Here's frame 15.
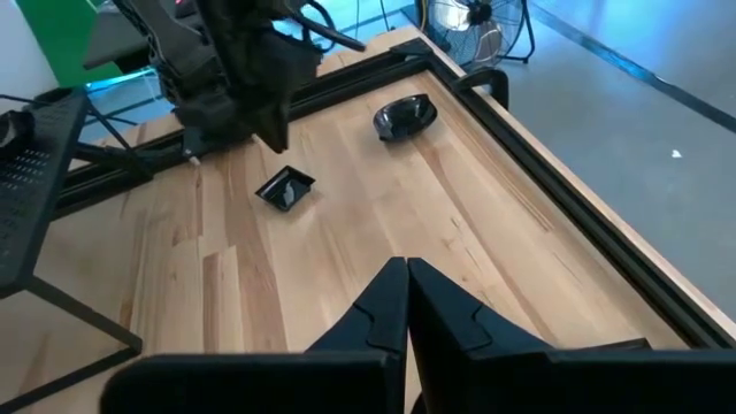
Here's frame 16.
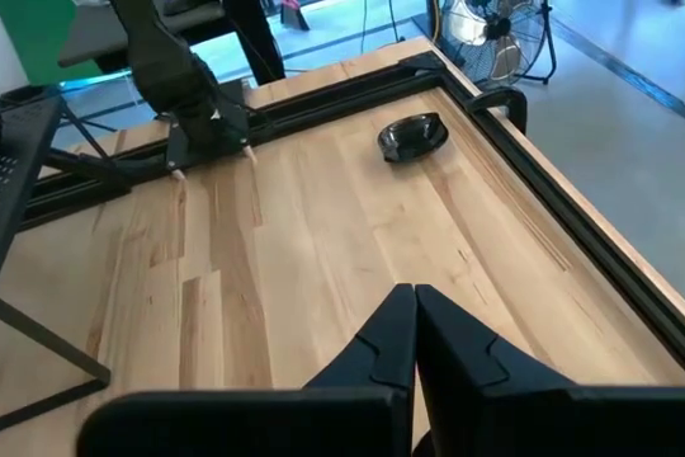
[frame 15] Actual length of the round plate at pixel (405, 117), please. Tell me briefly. I'd guess 8.9 cm.
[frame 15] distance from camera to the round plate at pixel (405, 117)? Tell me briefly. Its depth is about 52.5 cm.
